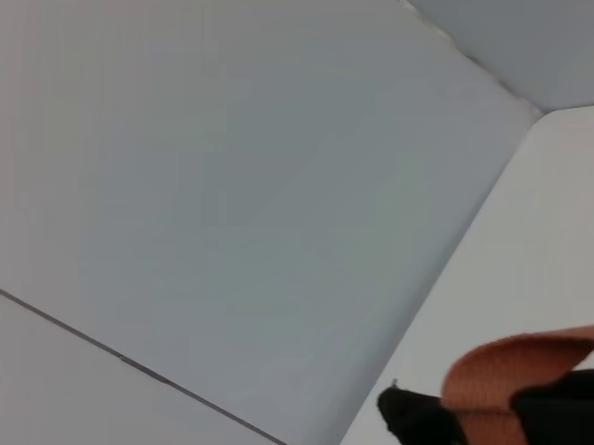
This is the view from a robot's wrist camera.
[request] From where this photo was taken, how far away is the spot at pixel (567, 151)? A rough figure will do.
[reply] Roughly 629 mm from the viewpoint.
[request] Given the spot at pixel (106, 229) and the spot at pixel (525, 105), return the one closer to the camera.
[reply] Pretty sure it's the spot at pixel (106, 229).
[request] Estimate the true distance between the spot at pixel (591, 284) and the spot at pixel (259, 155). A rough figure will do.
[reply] That's roughly 298 mm.
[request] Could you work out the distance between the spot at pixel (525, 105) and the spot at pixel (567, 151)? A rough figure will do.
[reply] Approximately 99 mm.
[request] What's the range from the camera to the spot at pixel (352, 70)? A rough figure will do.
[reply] It's roughly 657 mm from the lens.
